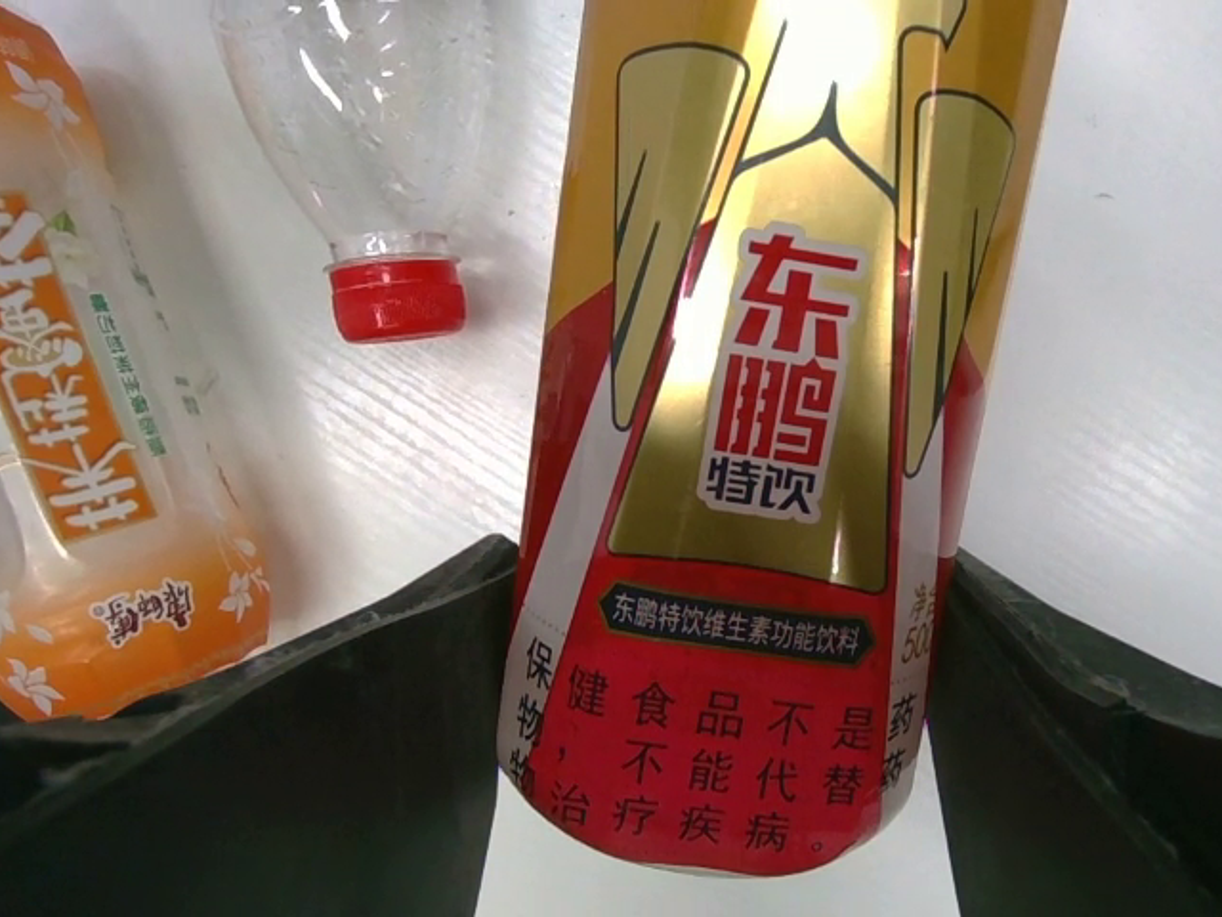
Which should a helper touch first if told to work through the objects from right to left in this photo, the bottle @ column 88, row 530 or the red cap @ column 398, row 295?
The red cap.
If the wrist camera rolled 180 degrees about its lens axis, on which side of the bottle @ column 88, row 530 would the red cap @ column 398, row 295 appear, left or right?
Left.
